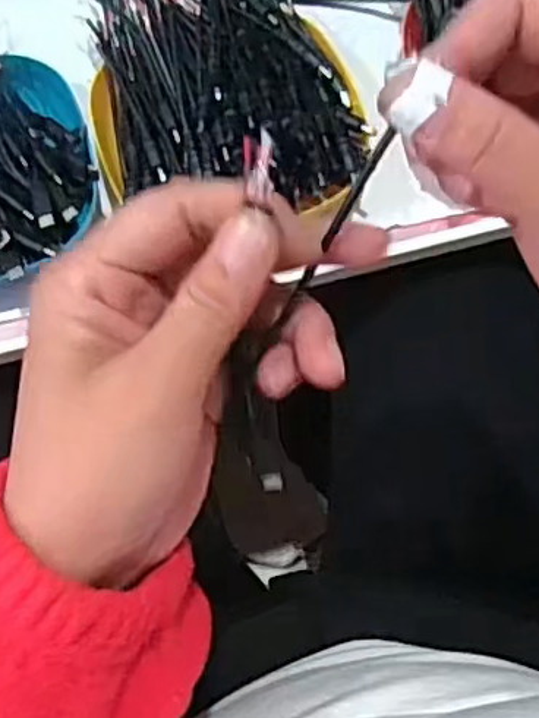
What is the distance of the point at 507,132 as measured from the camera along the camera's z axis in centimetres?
21.3

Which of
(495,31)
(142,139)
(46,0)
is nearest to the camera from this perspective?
(495,31)

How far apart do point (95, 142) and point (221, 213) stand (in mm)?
229

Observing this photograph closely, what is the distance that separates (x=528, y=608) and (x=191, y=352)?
0.277 m

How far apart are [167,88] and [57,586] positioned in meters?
0.288

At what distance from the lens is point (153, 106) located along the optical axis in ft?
1.440

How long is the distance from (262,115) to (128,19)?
0.101 metres

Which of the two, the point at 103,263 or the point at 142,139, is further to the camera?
the point at 142,139

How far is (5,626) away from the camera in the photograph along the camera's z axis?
22.7 centimetres

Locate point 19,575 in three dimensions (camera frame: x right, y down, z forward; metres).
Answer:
(-0.068, 0.059, 0.230)

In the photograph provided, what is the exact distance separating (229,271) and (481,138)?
75 millimetres

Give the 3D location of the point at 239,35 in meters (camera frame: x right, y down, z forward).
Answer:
(-0.016, -0.169, 0.444)

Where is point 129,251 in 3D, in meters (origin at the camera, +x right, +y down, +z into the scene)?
(-0.040, -0.031, 0.240)

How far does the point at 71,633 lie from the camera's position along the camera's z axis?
230mm

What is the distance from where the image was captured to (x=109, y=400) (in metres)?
0.230

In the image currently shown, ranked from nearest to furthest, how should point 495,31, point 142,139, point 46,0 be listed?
point 495,31 < point 142,139 < point 46,0

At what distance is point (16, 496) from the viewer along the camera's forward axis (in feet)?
0.787

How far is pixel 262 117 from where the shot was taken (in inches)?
16.47

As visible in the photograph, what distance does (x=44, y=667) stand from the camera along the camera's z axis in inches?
8.93

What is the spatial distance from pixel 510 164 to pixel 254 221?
0.229 ft

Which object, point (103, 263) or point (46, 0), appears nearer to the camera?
point (103, 263)

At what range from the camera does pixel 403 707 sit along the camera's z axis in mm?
318

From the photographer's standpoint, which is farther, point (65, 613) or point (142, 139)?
point (142, 139)
